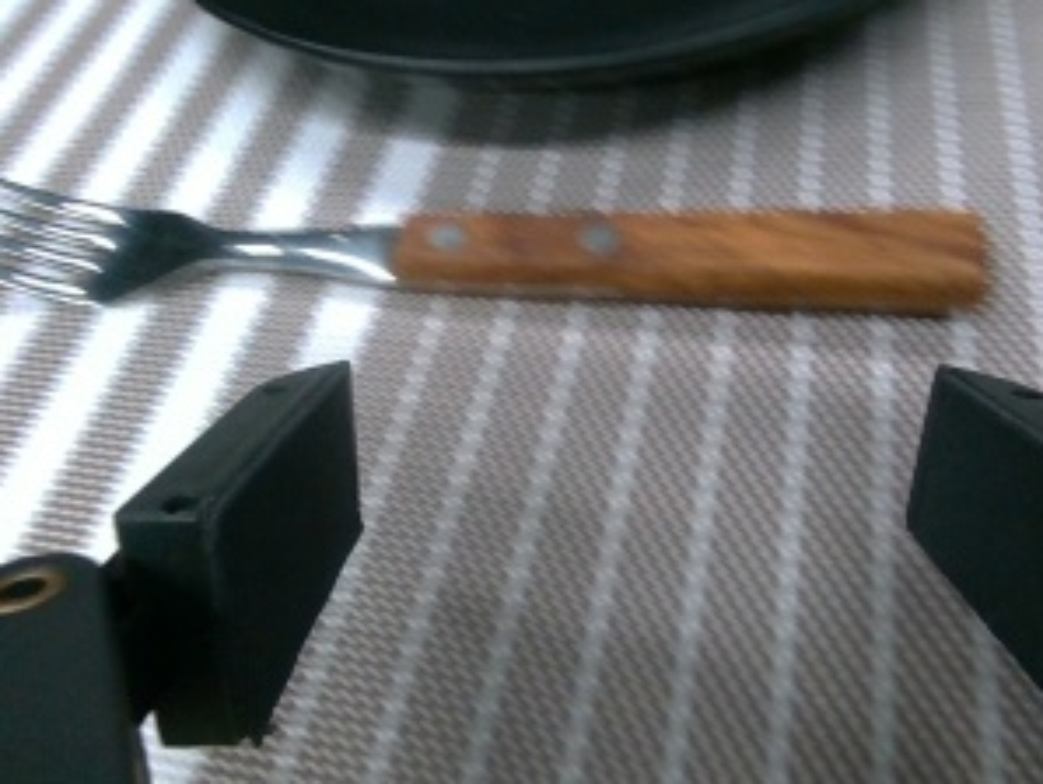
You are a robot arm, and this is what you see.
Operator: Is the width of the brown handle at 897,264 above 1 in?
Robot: No.
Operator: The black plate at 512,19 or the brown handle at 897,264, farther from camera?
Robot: The black plate.
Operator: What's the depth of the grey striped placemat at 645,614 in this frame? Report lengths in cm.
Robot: 10.8 cm.
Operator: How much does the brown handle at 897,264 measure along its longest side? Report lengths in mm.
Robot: 98 mm.
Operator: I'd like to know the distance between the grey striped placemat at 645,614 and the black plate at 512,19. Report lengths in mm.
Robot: 130 mm.
